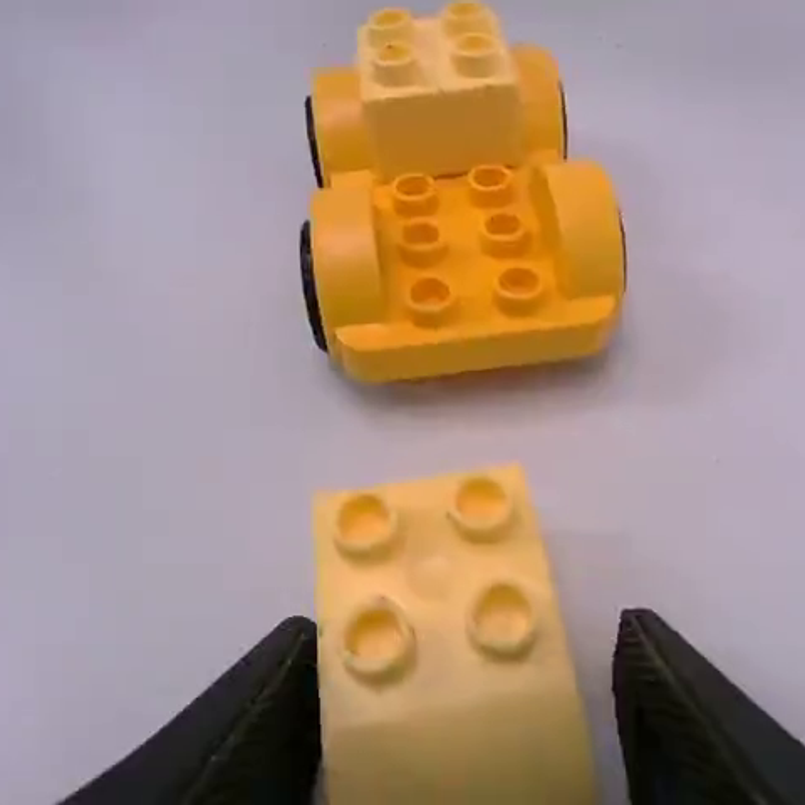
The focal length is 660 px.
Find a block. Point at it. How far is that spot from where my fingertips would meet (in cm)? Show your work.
Where the fingertips would meet: at (471, 651), depth: about 9.5 cm
Block: at (451, 705), depth: about 7.8 cm
Forward = object depth - fingertip depth = 7.8 - 9.5 = -1.7 cm
Right of the fingertips: about -0.2 cm
Down from the fingertips: about 0.0 cm
Distance = sqrt(forward^2 + right^2 + down^2) = sqrt((-1.7)^2 + (-0.2)^2 + 0.0^2) = 1.7 cm
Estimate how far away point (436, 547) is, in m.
0.091
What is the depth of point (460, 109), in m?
0.134
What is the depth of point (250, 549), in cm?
11.6
